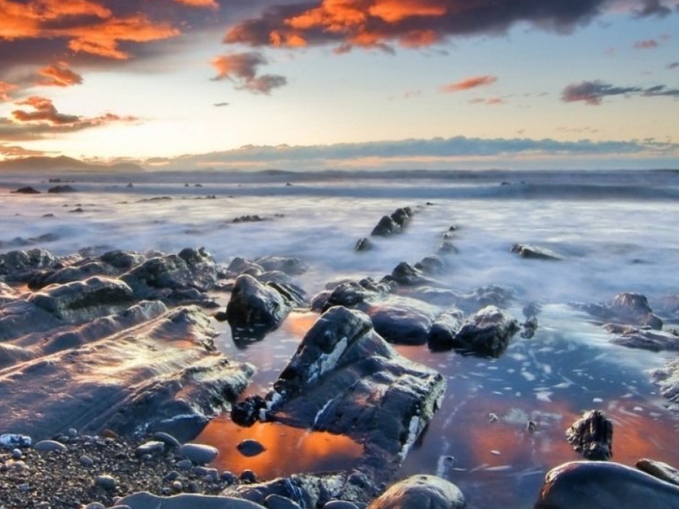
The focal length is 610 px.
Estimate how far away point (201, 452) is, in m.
3.898
